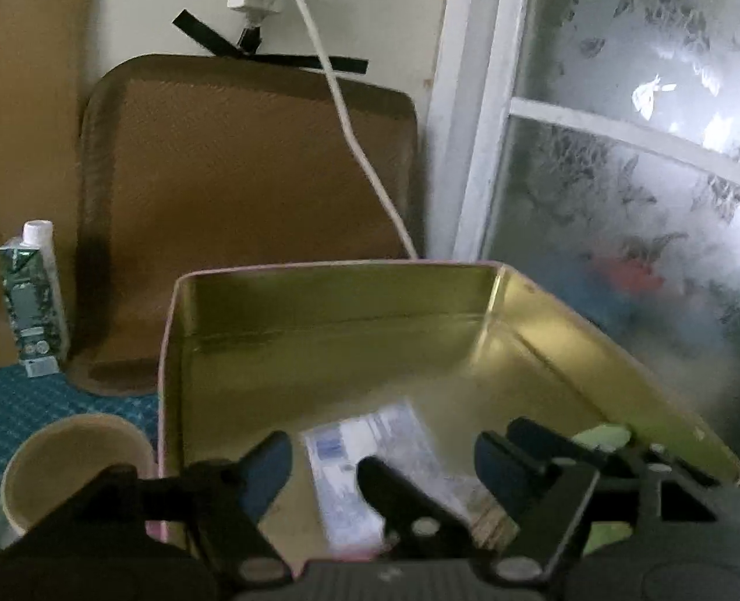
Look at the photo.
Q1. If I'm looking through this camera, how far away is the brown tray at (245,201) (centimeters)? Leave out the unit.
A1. 39.4

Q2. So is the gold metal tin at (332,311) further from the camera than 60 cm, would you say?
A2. No

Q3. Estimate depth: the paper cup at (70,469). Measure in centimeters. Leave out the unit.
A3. 15.6

